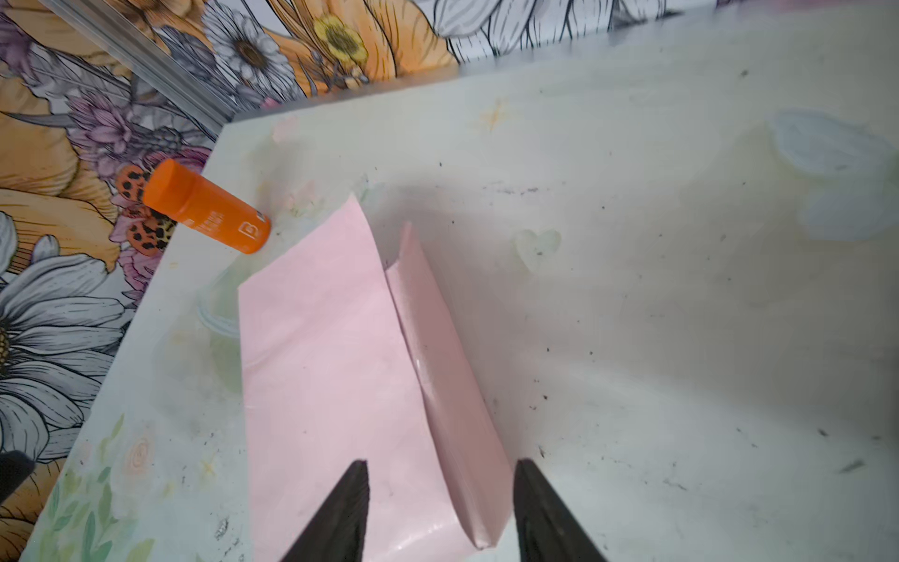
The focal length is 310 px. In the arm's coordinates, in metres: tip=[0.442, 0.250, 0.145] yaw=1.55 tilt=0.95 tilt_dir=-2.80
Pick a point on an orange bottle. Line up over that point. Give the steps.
Orange bottle: pixel (204, 209)
Spot straight below the gripper: (526, 455)
Error right in the picture ≈ -0.297 m
Error up in the picture ≈ 0.221 m
Picture right, in the arm's axes = (cos(yaw), sin(yaw)) = (cos(1.55), sin(1.55)) = (0.021, 1.000)
Picture up, in the arm's axes = (-sin(yaw), cos(yaw)) = (-1.000, 0.021)
Move = error right · picture right + error up · picture up = -0.297 · (0.021, 1.000) + 0.221 · (-1.000, 0.021) = (-0.227, -0.292) m
Target = tip + move = (0.442, 0.250) + (-0.227, -0.292) = (0.215, -0.042) m
Distance to move = √((-0.227)² + (-0.292)²) = 0.370 m
Lined up before the move (within 0.02 m)? 0.370 ≥ 0.02, so no
